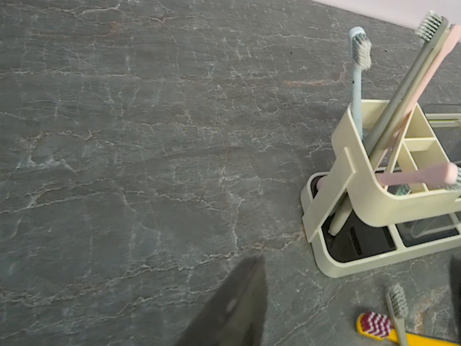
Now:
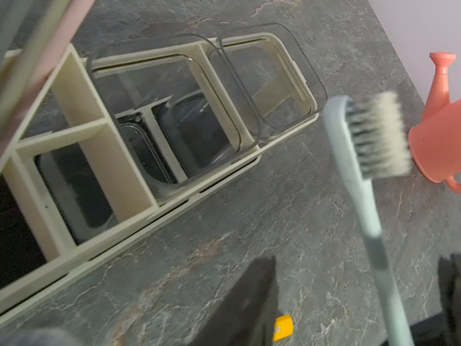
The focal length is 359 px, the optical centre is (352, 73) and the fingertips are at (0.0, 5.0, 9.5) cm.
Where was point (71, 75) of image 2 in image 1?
[416, 116]
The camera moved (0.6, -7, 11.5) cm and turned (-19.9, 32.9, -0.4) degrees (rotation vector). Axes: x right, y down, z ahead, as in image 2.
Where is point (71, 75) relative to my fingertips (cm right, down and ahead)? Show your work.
In image 1: (416, 116)
Lens distortion: small
Without the rotation = (416, 116) rotated by (19.9, -32.9, 0.4) degrees = (198, -16)
Shift in x = 198 - 71 = 127 px
Pixels from centre = 198 - 352 = -154 px
Depth = (focal length * move right - pixels from centre * move ahead) / shift = (359 * 0.6 - (-154) * 11.5) / 127 = (215.4 - (-1771)) / 127 = 1986.4 / 127 = 15.6 cm
Right of the camera = (x - centre x) * depth / focal length = (71 - 352) * 15.6 / 359 = -12.2 cm
Down from the camera = (y - centre y) * depth / focal length = (75 - 73) * 15.6 / 359 = 0.1 cm
Offset = (right, down, depth) - fingertips = (-12.2, 0.1, 15.6) - (0.0, 5.0, 9.5) = (-12.2, -4.9, 6.1) cm
Between the fingers? no
